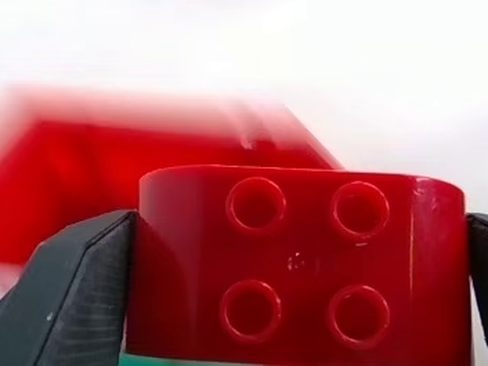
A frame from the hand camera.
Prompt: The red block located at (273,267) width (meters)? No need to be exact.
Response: 0.03

